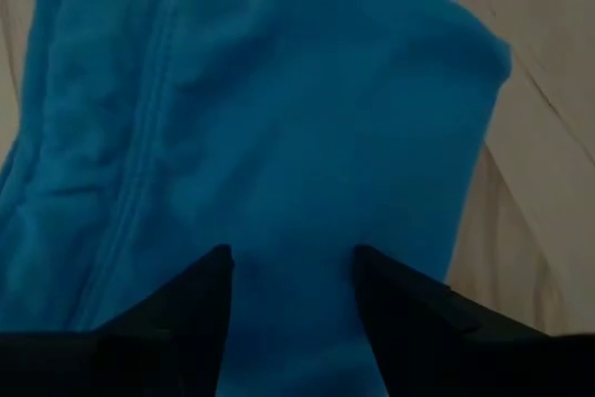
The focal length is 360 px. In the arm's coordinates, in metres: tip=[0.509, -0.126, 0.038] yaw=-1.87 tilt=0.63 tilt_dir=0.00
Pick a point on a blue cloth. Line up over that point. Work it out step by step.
Blue cloth: pixel (262, 126)
Spot straight below the gripper: (305, 266)
Error right in the picture ≈ -0.013 m
Error up in the picture ≈ 0.048 m
Picture right, in the arm's axes = (cos(yaw), sin(yaw)) = (cos(-1.87), sin(-1.87)) = (-0.295, -0.956)
Picture up, in the arm's axes = (-sin(yaw), cos(yaw)) = (0.956, -0.295)
Move = error right × picture right + error up × picture up = -0.013 × (-0.295, -0.956) + 0.048 × (0.956, -0.295) = (0.050, -0.002) m
Goal = tip + move = (0.509, -0.126) + (0.050, -0.002) = (0.559, -0.128) m
Distance to move = √(0.050² + (-0.002)²) = 0.050 m
Lined up already (within 0.02 m)? 0.050 ≥ 0.02, so no
